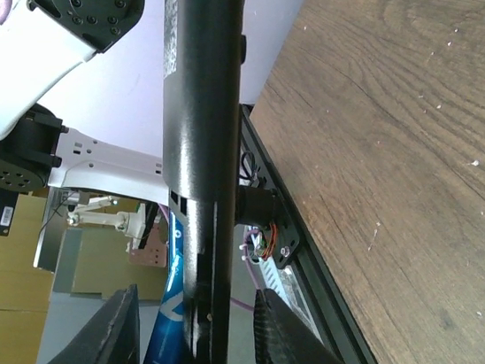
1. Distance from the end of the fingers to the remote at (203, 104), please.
57 mm
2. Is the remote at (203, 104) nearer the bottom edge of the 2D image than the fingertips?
no
